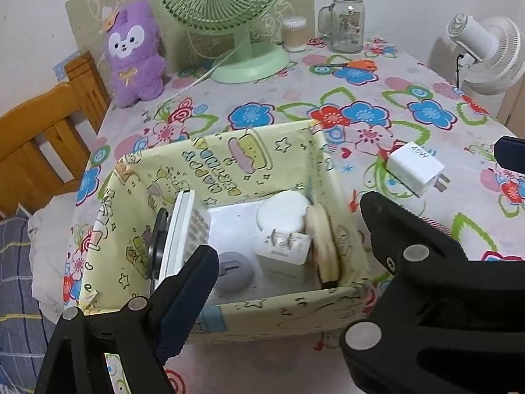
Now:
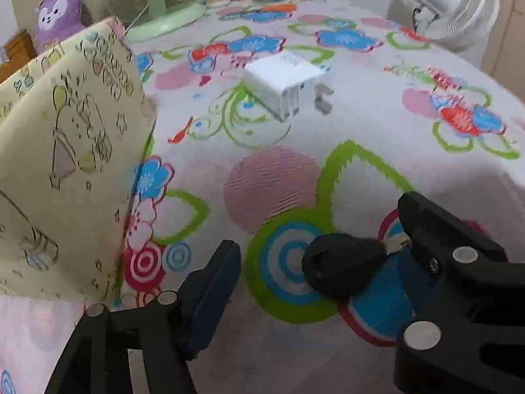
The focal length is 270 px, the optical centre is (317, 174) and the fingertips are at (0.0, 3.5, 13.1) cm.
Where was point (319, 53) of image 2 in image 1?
[420, 132]
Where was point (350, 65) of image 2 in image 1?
[443, 145]
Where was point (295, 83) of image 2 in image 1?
[433, 176]
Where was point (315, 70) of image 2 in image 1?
[437, 162]
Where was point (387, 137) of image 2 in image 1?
[477, 209]
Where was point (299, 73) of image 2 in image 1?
[430, 166]
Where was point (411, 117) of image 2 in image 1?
[487, 192]
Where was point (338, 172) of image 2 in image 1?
[458, 235]
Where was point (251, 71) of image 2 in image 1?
[396, 160]
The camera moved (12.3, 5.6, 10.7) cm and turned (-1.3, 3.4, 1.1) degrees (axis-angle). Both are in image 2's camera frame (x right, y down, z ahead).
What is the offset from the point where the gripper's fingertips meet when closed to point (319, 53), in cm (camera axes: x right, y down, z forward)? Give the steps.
Same point in image 1: (420, 132)
Lens distortion: too large to triangulate
Depth by eye ≈ 26.7 cm
Right of the camera ≈ 0.2 cm
Down from the camera ≈ -12.8 cm
Offset = (right, down, depth) - fingertips = (0.2, -12.8, 26.7) - (0.0, 3.5, 13.1) = (0.2, -16.3, 13.6) cm
Between the fingers? no
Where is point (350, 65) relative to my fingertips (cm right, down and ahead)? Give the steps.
Same point in image 1: (443, 145)
Lens distortion: too large to triangulate
Depth by eye ≈ 24.8 cm
Right of the camera ≈ 3.2 cm
Down from the camera ≈ -10.7 cm
Offset = (right, down, depth) - fingertips = (3.2, -10.7, 24.8) - (0.0, 3.5, 13.1) = (3.2, -14.2, 11.7) cm
Between the fingers? no
